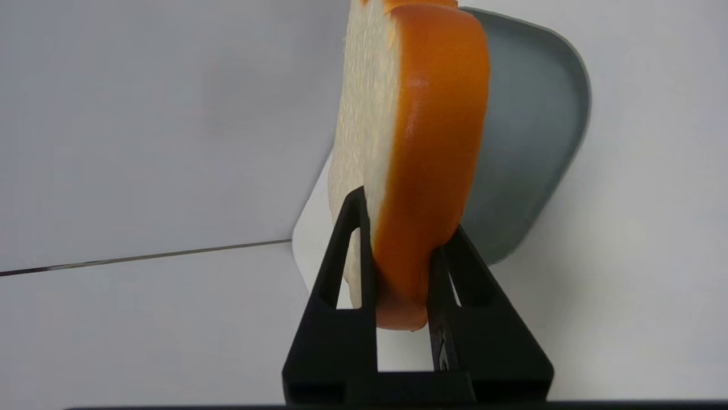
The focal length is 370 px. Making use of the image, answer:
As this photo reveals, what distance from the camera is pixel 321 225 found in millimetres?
398

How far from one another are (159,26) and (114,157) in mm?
114

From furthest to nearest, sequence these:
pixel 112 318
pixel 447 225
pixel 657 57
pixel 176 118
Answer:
pixel 112 318, pixel 176 118, pixel 657 57, pixel 447 225

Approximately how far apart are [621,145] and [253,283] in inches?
13.72

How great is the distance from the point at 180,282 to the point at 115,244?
68mm

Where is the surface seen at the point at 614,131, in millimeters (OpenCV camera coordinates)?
(120, -33, 172)

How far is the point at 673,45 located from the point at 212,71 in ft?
0.886

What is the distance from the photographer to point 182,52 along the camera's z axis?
253 mm

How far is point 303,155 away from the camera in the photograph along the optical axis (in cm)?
37.3

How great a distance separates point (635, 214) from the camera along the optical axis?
0.167 m

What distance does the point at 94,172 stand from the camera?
0.948ft

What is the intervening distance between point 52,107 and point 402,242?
0.277 meters

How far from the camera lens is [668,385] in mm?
159

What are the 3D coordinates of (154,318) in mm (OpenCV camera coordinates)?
(-188, 106, 332)

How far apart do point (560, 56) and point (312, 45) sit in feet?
0.578

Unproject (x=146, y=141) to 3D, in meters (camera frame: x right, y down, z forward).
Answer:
(-0.170, -0.048, 0.290)

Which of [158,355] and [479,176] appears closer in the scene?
[479,176]

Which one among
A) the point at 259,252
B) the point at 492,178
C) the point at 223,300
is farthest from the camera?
the point at 259,252

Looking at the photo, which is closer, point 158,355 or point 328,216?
point 158,355

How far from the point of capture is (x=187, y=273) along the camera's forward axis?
0.374 m

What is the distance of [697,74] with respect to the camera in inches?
5.80

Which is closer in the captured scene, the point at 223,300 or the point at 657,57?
the point at 657,57

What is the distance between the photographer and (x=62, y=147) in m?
0.265
